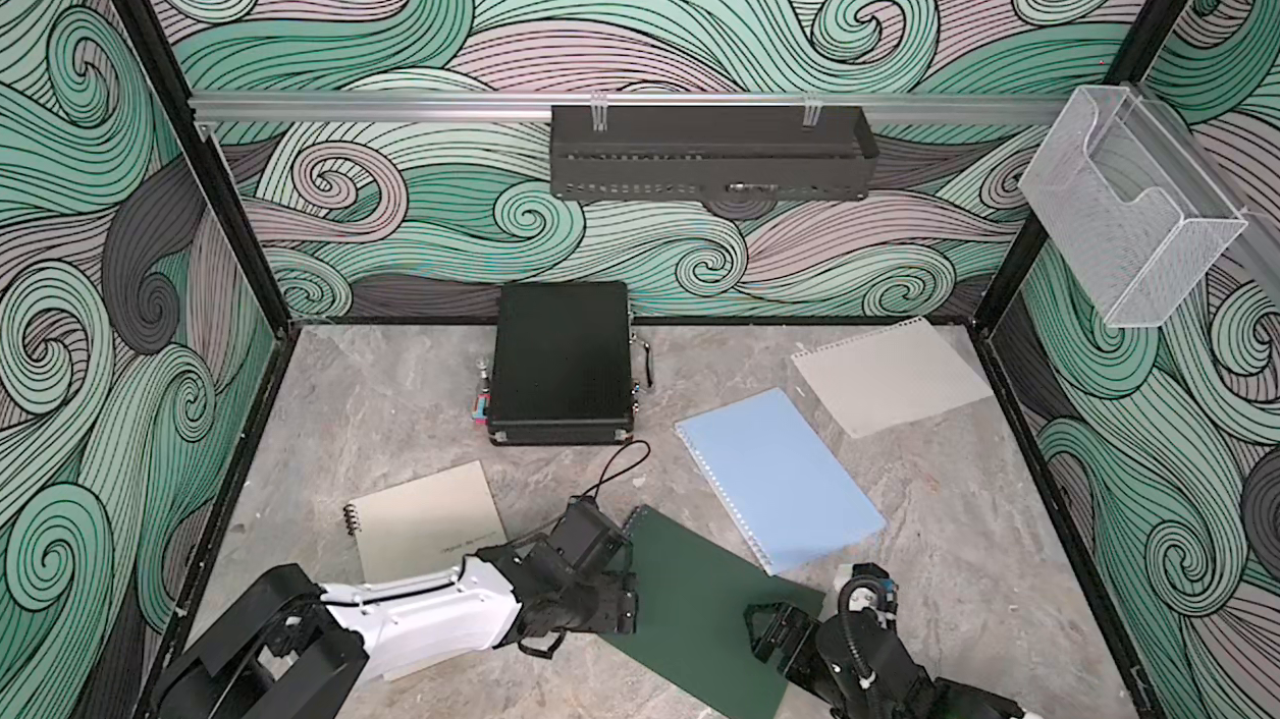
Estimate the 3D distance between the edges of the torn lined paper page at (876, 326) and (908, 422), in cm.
18.8
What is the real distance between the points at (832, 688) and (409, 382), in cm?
75.1
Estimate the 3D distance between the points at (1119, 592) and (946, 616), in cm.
25.9
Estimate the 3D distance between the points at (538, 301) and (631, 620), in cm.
57.7
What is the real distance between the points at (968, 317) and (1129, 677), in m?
0.60
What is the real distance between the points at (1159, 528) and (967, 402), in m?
0.30
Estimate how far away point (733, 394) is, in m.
1.15
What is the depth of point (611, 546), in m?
0.71
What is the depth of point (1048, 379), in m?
1.12
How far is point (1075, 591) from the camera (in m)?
0.93
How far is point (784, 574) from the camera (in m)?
0.94
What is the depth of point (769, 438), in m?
1.08
